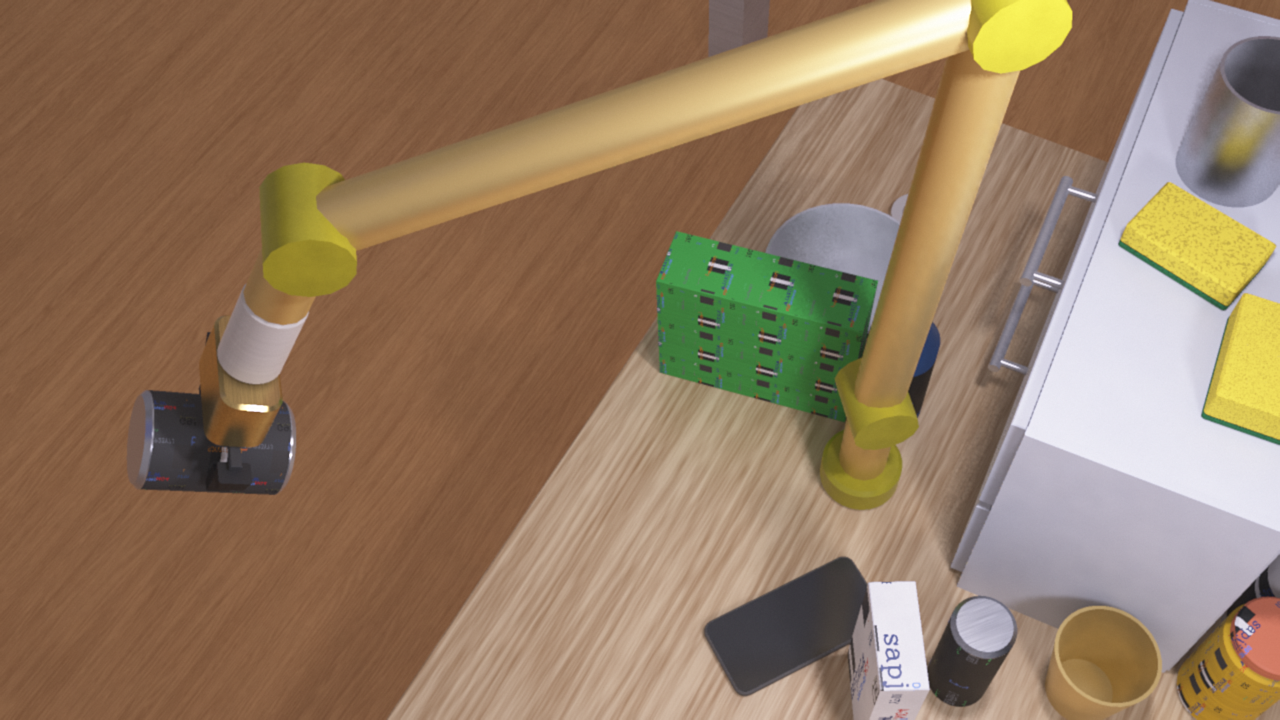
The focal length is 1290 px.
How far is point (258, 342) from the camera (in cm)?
86.8
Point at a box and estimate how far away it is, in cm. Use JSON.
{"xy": [888, 654], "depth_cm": 99.0}
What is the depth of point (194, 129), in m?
2.667
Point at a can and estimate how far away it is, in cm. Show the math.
Pixel: (971, 650)
Edge pixels: (942, 634), (999, 668)
Size in pixels = sqrt((999 - 942)^2 + (668 - 634)^2) = 66 px
Physical size ≈ 5.1 cm
Depth = focal length * physical size / size in pixels = 1290 * 5.1 / 66 = 99.7 cm
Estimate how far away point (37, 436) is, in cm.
228.6
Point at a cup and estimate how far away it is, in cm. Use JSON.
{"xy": [1101, 664], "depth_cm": 113.9}
